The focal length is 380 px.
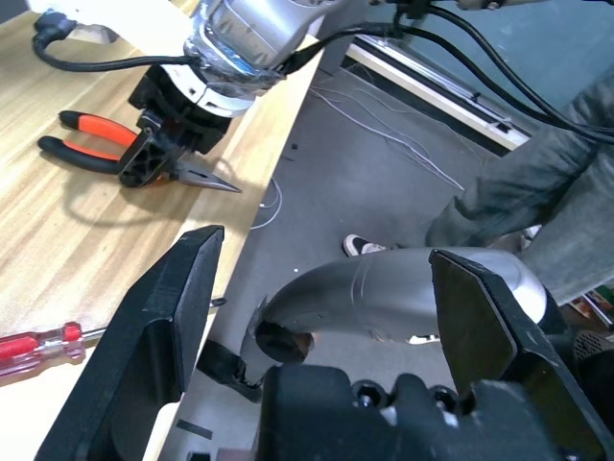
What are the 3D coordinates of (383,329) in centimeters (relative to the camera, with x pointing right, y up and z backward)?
(9.2, -11.0, -43.1)

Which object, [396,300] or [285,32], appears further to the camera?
[396,300]

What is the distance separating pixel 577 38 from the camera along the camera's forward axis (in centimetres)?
158.3

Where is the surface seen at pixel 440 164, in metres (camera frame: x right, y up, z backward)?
(0.629, 0.319, -1.708)

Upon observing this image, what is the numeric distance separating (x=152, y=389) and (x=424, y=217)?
1440mm

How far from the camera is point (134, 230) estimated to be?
29.6cm

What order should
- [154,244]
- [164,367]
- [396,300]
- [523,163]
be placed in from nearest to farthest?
1. [164,367]
2. [154,244]
3. [396,300]
4. [523,163]

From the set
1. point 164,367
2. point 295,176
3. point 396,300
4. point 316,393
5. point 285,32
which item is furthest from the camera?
point 295,176

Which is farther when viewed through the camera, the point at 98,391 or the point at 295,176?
the point at 295,176

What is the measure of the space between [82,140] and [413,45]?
1.963 metres

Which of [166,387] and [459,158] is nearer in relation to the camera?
[166,387]

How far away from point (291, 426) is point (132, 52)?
0.478 metres

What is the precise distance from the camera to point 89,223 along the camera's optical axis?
28.8 centimetres

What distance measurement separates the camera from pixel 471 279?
96mm

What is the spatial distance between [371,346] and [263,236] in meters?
0.432

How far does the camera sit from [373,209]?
134.7 centimetres

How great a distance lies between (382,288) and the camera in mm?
414

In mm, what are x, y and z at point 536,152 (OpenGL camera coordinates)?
(577, 203, -912)

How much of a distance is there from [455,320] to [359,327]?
362mm

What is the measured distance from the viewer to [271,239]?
1.108 meters

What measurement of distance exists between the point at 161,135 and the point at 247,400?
2.291 feet

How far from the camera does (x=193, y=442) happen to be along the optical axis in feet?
2.417

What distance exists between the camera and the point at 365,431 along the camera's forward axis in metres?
0.054
